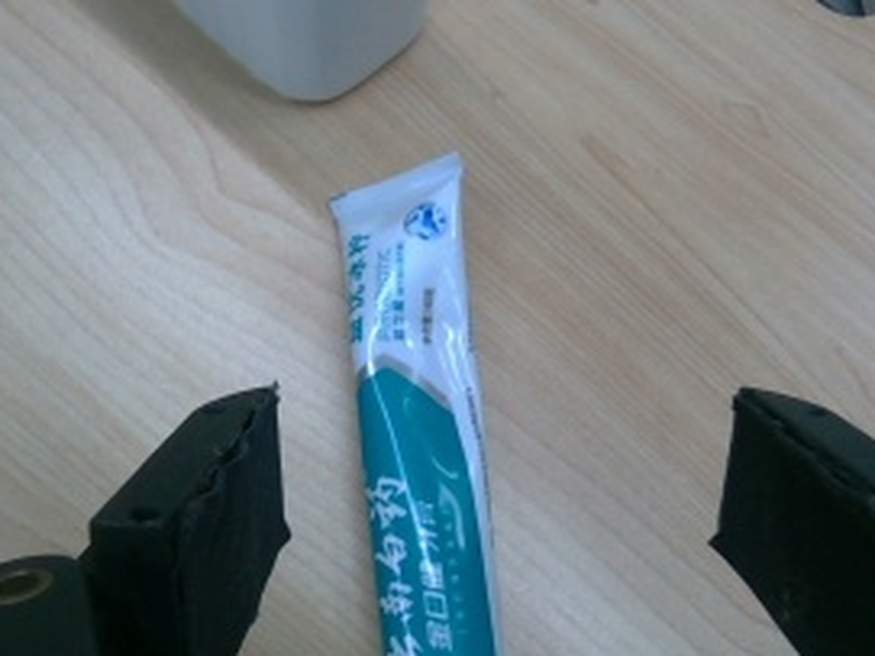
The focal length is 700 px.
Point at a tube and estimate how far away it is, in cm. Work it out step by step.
Position in the image: (414, 486)
Edges: (365, 474), (484, 464)
Size in pixels = √((484 - 365)² + (474 - 464)²) = 119 px
Physical size ≈ 3.2 cm
Depth = focal length · physical size / size in pixels = 700 · 3.2 / 119 = 18.8 cm
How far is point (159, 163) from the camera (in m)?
0.223
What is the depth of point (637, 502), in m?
0.220
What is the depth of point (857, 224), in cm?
26.5
